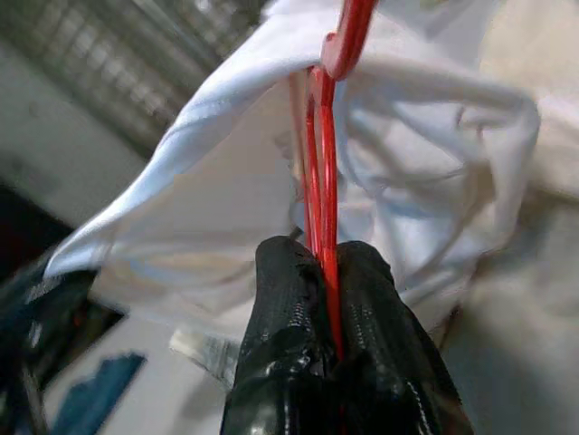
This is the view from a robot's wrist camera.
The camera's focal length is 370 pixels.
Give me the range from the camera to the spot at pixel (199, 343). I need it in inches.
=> 14.8 in
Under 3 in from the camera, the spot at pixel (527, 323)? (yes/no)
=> no
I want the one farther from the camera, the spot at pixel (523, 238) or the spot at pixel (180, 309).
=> the spot at pixel (180, 309)
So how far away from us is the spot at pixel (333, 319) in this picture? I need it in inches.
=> 2.7 in
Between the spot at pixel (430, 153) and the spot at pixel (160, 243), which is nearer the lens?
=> the spot at pixel (430, 153)
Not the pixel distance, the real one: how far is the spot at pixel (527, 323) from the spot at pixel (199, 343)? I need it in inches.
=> 11.8 in
